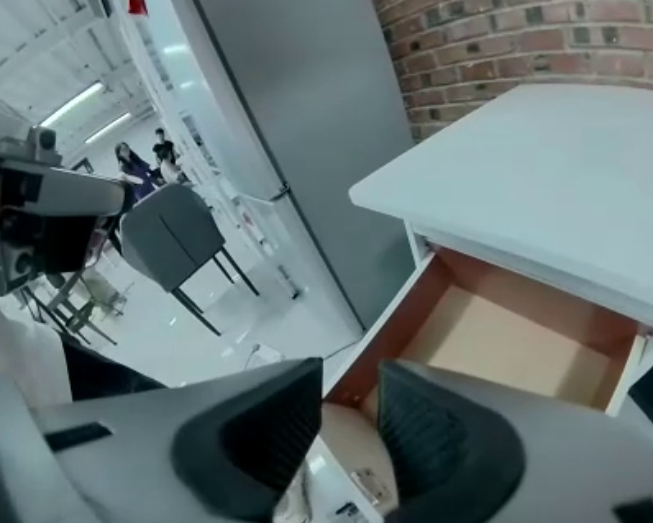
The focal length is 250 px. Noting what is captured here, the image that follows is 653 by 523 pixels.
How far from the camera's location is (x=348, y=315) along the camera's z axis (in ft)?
2.938

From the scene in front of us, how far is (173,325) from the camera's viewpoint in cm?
172.7

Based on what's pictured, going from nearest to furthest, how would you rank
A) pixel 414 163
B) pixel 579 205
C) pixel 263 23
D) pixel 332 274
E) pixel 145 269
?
1. pixel 579 205
2. pixel 414 163
3. pixel 263 23
4. pixel 332 274
5. pixel 145 269

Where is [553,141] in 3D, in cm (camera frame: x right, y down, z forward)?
(27.3, -14.0, 20.7)

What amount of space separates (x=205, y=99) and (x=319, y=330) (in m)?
1.019

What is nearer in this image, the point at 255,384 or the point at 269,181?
the point at 255,384

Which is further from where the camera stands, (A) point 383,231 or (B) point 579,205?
(A) point 383,231

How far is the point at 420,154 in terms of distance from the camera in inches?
11.83

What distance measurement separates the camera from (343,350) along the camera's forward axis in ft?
3.438

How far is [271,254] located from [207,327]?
2.013 feet

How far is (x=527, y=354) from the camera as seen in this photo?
27.8 centimetres

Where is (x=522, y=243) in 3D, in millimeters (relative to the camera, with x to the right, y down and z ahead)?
(132, -10, 138)

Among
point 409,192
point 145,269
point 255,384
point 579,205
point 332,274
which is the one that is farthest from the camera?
point 145,269

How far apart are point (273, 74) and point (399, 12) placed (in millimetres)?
481

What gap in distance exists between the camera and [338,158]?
647 millimetres

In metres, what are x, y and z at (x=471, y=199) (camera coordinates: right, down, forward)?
(0.130, -0.054, 0.195)

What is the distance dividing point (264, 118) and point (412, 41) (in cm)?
54.2

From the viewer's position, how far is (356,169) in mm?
695

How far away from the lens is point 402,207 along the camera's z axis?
0.226 metres

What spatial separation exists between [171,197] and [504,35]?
128.8 centimetres

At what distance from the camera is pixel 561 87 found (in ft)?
1.082

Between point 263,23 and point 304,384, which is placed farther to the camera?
point 263,23

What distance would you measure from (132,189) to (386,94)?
76.1cm
